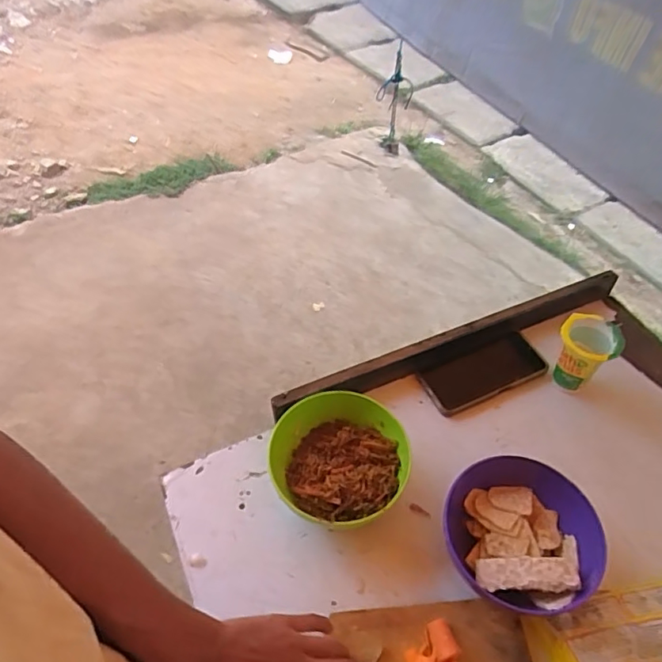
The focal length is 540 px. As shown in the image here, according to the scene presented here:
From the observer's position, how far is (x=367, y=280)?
6.441ft

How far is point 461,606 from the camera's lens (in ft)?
1.760

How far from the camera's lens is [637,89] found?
0.985 meters

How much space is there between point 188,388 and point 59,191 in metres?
1.337

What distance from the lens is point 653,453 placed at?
0.671 meters

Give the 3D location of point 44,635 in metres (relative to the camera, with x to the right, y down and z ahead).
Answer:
(-0.153, 0.163, 0.289)

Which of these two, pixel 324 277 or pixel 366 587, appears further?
pixel 324 277

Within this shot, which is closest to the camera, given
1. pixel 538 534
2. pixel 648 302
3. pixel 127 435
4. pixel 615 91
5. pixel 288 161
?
pixel 538 534

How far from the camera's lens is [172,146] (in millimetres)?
2698

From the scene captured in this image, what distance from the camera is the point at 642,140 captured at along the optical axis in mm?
999

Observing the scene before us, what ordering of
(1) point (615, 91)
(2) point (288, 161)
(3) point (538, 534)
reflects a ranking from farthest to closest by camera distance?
1. (2) point (288, 161)
2. (1) point (615, 91)
3. (3) point (538, 534)

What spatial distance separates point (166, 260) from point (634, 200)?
1.512 metres

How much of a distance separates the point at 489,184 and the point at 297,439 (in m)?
2.362

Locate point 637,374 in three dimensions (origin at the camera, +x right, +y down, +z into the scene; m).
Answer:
(0.419, 0.059, 0.737)

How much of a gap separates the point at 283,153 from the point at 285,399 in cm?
218.1

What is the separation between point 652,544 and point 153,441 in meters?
1.268

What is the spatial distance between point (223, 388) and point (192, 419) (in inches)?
5.37

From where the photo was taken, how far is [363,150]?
2.447 metres

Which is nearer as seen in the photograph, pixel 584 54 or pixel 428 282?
pixel 584 54

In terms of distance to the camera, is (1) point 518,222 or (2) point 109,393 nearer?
(2) point 109,393

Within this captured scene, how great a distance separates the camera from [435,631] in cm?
51.0

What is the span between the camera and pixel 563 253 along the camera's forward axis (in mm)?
2358

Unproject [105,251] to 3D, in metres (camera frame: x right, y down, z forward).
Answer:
(-0.844, -0.298, 2.020)
